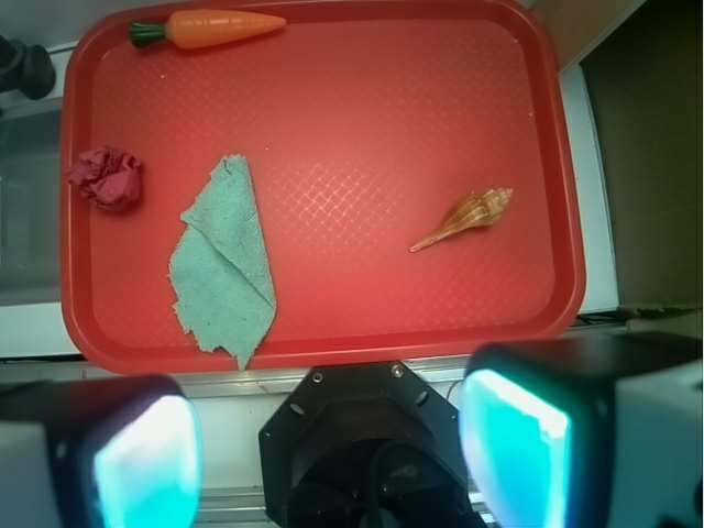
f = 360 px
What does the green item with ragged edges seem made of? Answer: Woven fabric
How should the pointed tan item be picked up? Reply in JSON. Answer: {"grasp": "across the wider end", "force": "gentle", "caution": "the thin tip may break"}
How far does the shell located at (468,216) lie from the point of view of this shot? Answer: 27.4 cm
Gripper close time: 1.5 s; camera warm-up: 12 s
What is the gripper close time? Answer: 1.5 s
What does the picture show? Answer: A red tray seen from above holds a few small, scattered items, with parts of a robotic gripper at the bottom of the view.
